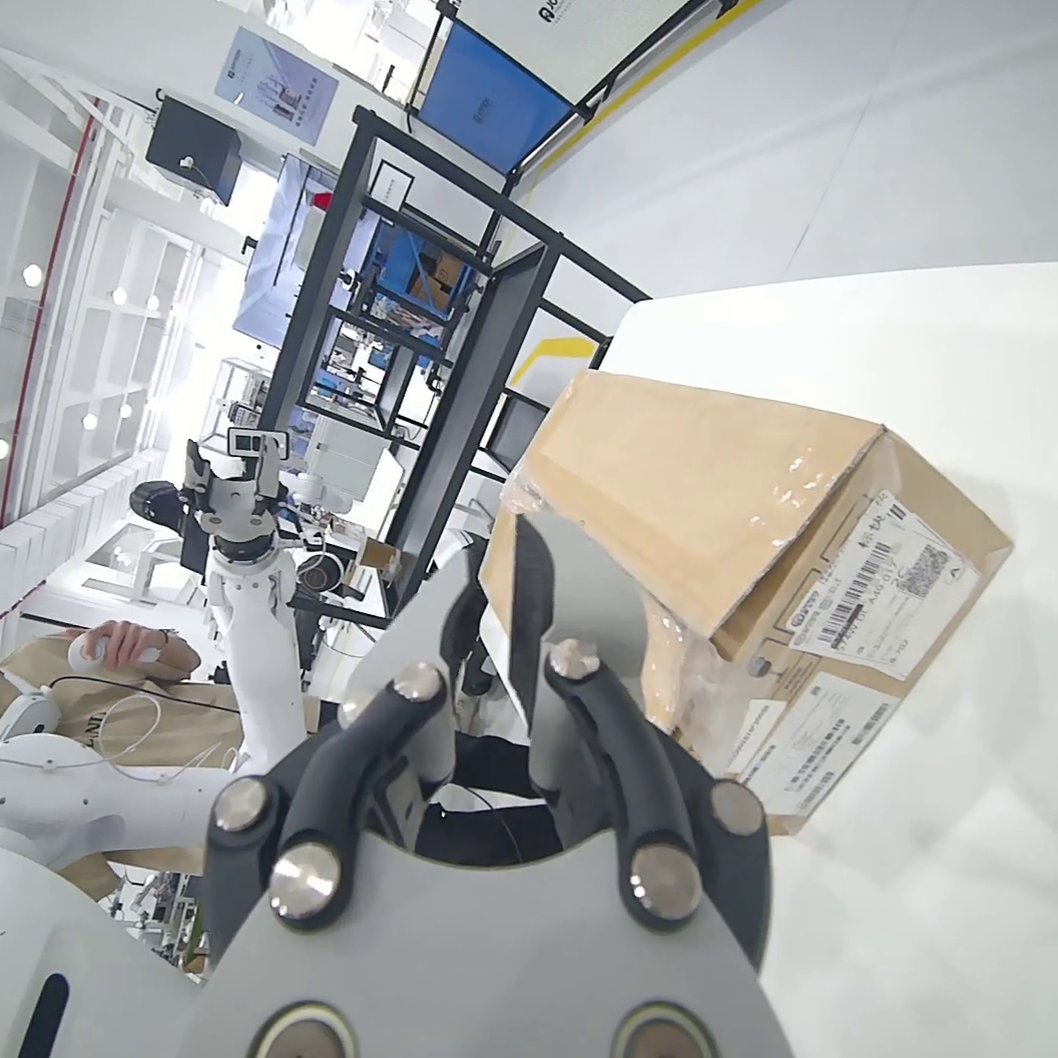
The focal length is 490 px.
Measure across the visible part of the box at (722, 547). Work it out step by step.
Physical size ≈ 34.6 cm
Opposite edges: (547, 416), (910, 689)
Size in the image = √((910 − 547)² + (689 − 416)²) = 454 px
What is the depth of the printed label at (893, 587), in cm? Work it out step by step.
Physical size ≈ 8.3 cm
Opposite edges: (842, 658), (934, 531)
Size in the image = √((934 − 842)² + (658 − 531)²) = 157 px
Distance = focal length × physical size ÷ size in the image = 490 × 8.3 ÷ 157 = 25.9 cm
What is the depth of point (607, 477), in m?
0.36
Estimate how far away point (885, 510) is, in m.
0.23
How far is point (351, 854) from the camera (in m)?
0.06
